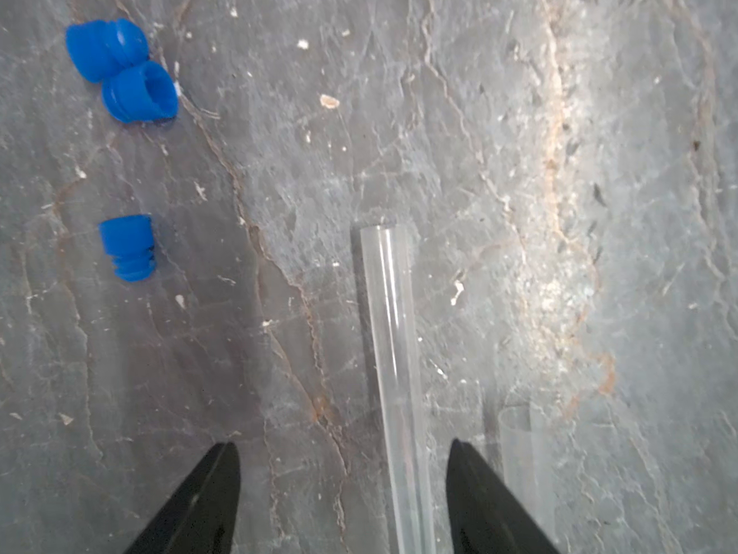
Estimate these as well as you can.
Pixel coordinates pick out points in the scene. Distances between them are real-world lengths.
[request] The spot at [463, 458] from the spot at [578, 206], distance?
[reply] 8.4 cm.
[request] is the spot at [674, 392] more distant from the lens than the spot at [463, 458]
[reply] Yes.
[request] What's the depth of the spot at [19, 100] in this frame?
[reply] 12.6 cm.
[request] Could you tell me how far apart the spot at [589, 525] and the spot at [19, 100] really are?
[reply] 25.7 cm.
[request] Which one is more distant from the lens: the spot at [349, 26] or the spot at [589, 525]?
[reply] The spot at [589, 525].
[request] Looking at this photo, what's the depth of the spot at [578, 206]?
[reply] 12.6 cm.
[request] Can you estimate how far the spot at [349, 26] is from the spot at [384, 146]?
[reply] 3.7 cm.
